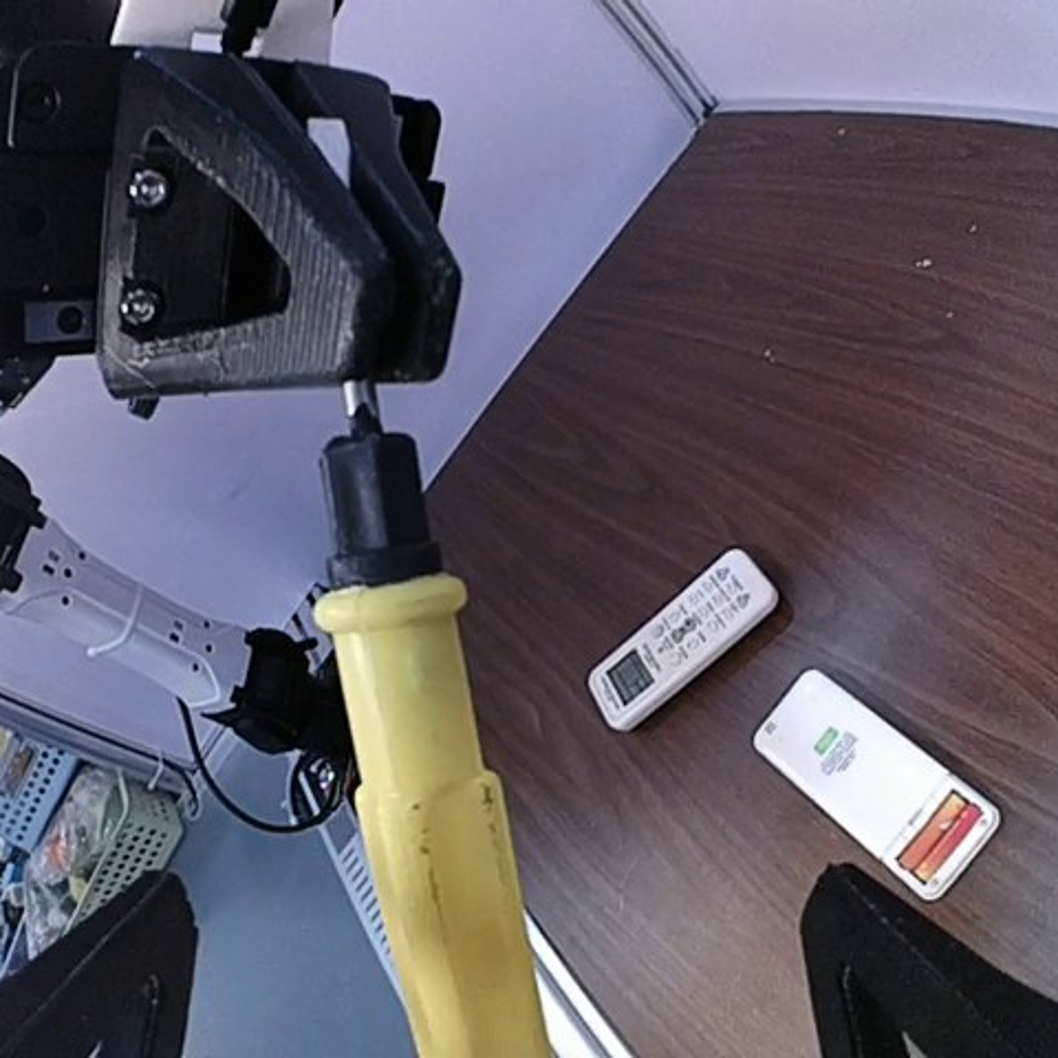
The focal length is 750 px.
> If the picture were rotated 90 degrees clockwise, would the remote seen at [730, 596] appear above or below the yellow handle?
below
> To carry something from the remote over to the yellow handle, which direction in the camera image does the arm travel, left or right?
left
